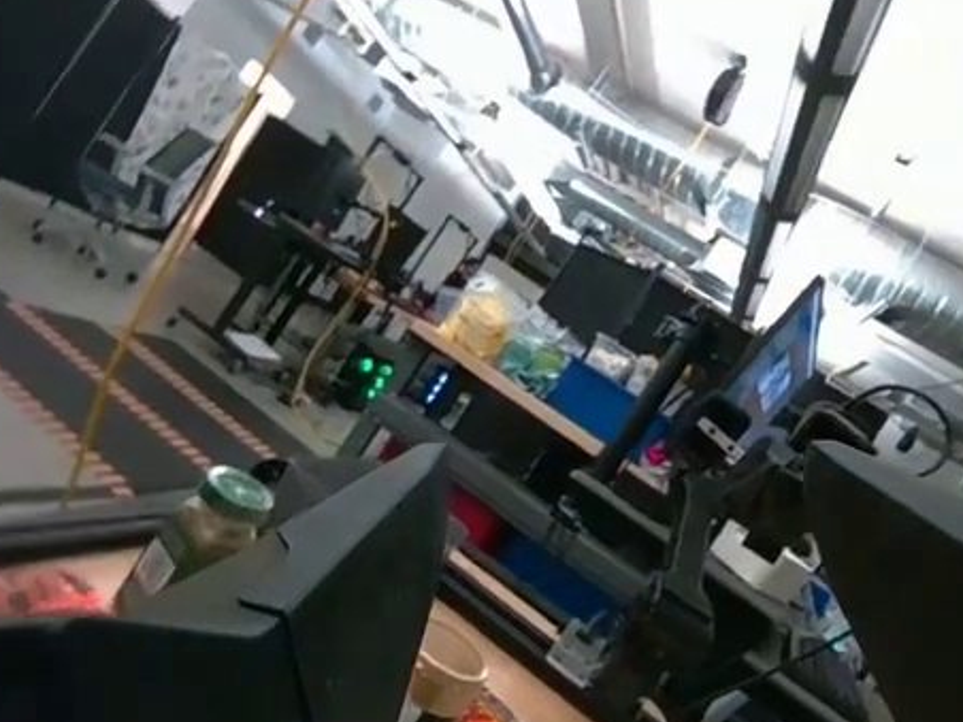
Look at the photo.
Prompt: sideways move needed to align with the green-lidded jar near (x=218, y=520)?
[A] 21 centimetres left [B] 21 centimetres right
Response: A

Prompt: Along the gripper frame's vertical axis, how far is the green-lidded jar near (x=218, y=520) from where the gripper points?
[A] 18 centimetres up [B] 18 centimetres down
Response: B

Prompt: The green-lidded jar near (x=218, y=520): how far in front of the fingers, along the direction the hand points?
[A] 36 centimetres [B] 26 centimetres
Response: B

